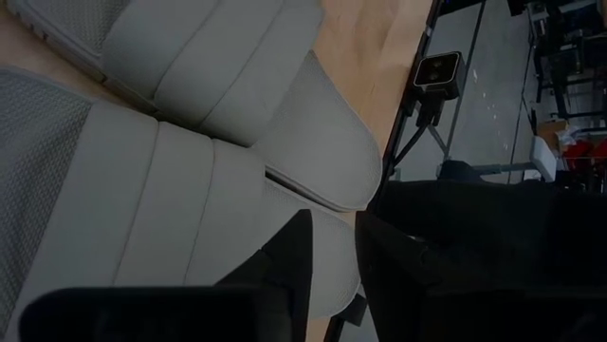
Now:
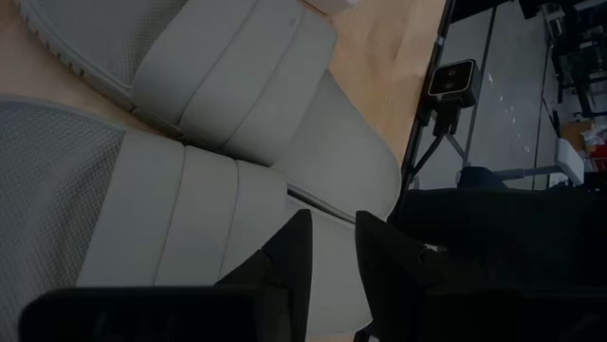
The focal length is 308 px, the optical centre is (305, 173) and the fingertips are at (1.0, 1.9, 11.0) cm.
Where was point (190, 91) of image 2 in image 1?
[165, 63]
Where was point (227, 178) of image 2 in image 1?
[202, 158]
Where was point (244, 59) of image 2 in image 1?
[224, 32]
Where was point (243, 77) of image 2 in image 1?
[223, 52]
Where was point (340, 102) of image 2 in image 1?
[323, 85]
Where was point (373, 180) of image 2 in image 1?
[354, 167]
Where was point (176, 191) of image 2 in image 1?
[147, 169]
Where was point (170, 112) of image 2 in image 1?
[143, 85]
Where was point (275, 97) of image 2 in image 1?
[256, 75]
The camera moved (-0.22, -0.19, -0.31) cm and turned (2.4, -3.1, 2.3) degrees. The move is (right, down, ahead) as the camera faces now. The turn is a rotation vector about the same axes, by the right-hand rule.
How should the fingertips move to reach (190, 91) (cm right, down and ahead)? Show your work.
In image 1: (165, 63)
Lens distortion: small
Without the rotation = (165, 63) rotated by (-2.4, 3.1, -2.3) degrees = (182, 85)
Parallax in x = 182 - 190 = -8 px, too small to triangulate
Estimated depth ≈ 13.3 cm
Right of the camera = (x - centre x) × depth / focal length = (190 - 305) × 13.3 / 308 = -5.0 cm
Down from the camera = (y - centre y) × depth / focal length = (91 - 173) × 13.3 / 308 = -3.5 cm
Offset = (right, down, depth) - fingertips = (-5.0, -3.5, 13.3) - (1.0, 1.9, 11.0) = (-6.0, -5.4, 2.3) cm
Between the fingers? no
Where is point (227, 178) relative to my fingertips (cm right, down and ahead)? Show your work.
In image 1: (202, 158)
Lens distortion: small
Without the rotation = (202, 158) rotated by (-2.4, 3.1, -2.3) degrees = (220, 175)
Parallax in x = 220 - 227 = -7 px, too small to triangulate
Estimated depth ≈ 13.4 cm
Right of the camera = (x - centre x) × depth / focal length = (227 - 305) × 13.4 / 308 = -3.4 cm
Down from the camera = (y - centre y) × depth / focal length = (178 - 173) × 13.4 / 308 = 0.2 cm
Offset = (right, down, depth) - fingertips = (-3.4, 0.2, 13.4) - (1.0, 1.9, 11.0) = (-4.4, -1.7, 2.4) cm
Between the fingers? no
